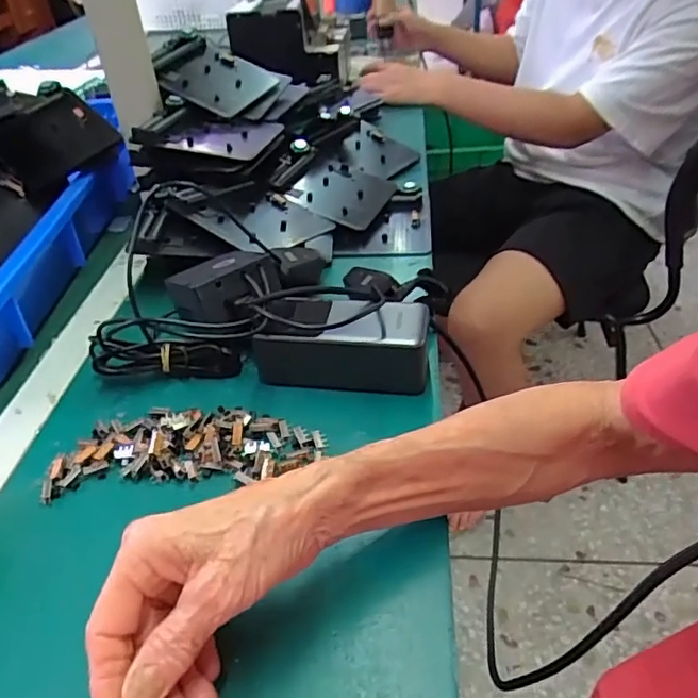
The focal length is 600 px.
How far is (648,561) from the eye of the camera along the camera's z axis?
3.784 feet

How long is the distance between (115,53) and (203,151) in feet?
0.470

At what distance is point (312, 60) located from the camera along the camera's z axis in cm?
101.1

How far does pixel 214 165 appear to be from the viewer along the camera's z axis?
0.592m

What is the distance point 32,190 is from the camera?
0.628 metres

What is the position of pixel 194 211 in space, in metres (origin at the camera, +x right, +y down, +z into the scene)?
(-0.148, -0.131, 0.571)

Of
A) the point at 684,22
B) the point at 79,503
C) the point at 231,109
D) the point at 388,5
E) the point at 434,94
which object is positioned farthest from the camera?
the point at 388,5

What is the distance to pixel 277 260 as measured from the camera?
0.508 m

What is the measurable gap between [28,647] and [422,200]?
1.814 feet

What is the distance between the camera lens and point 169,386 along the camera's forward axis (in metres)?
0.474

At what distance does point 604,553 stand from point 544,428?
38.43 inches

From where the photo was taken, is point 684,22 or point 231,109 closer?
point 231,109

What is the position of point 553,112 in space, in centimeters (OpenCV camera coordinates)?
(33.2, -38.4, 97.1)

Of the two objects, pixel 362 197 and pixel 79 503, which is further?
pixel 362 197

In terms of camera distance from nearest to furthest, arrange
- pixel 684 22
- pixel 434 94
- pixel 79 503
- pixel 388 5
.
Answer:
1. pixel 79 503
2. pixel 684 22
3. pixel 434 94
4. pixel 388 5

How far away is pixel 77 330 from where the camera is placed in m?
0.545

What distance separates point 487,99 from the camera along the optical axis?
1.013 m

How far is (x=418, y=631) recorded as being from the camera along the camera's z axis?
0.313 metres

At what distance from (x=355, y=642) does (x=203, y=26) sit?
7.002 ft

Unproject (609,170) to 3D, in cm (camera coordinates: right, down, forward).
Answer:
(45.1, -30.9, 103.8)

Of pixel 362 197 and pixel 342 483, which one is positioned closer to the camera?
pixel 342 483

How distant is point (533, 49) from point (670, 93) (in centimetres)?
29.8
